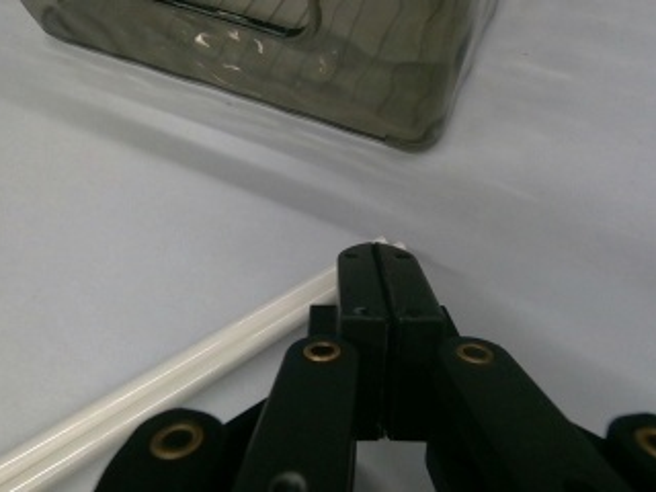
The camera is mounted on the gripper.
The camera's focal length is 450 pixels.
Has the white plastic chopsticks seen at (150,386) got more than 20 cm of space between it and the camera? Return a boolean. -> false
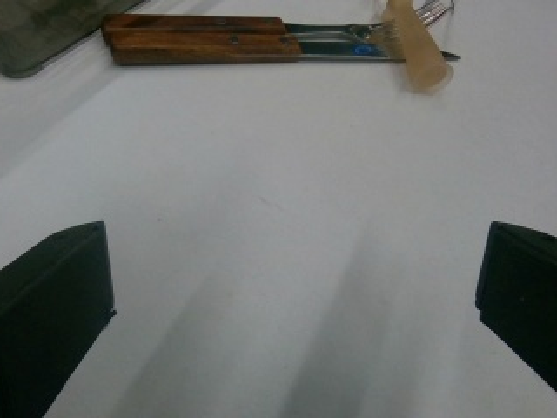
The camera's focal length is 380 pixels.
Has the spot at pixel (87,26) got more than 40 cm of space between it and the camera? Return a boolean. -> false
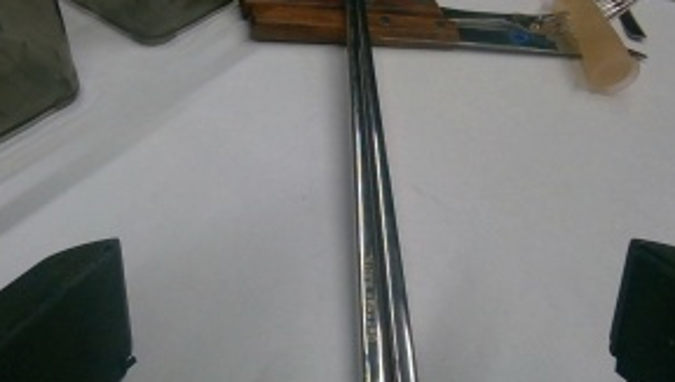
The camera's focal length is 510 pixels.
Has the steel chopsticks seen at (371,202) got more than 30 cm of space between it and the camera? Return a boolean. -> false
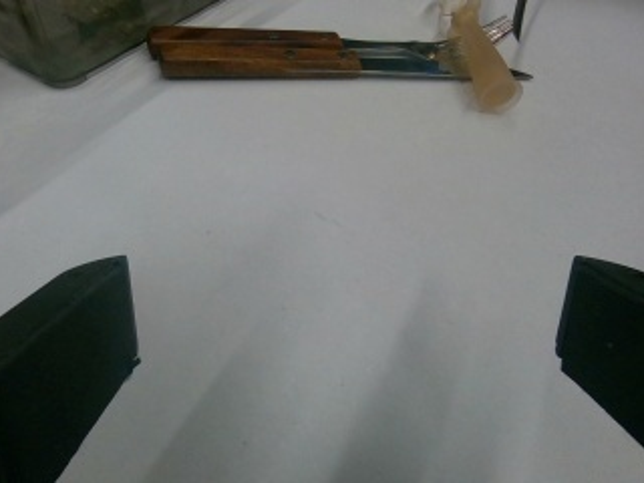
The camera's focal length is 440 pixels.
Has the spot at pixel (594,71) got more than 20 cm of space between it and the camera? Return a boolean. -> true
